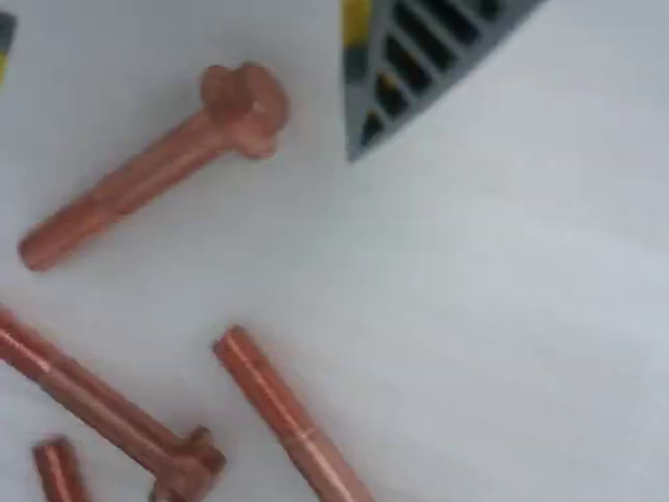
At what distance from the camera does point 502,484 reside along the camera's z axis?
0.455 ft

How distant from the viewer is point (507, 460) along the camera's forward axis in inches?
5.48

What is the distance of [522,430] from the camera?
0.14m

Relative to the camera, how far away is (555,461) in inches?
5.42

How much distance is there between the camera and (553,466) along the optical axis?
0.14 meters

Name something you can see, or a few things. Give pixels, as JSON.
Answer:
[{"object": "loose bolt", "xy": [156, 167]}]
